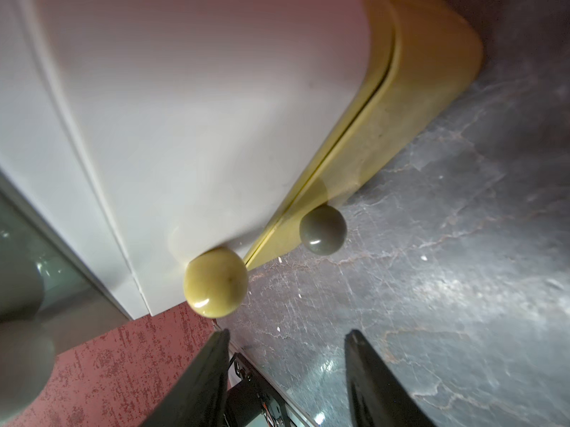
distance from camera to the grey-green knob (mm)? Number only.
136
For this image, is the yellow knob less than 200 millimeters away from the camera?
yes
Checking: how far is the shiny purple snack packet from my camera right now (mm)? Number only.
not found
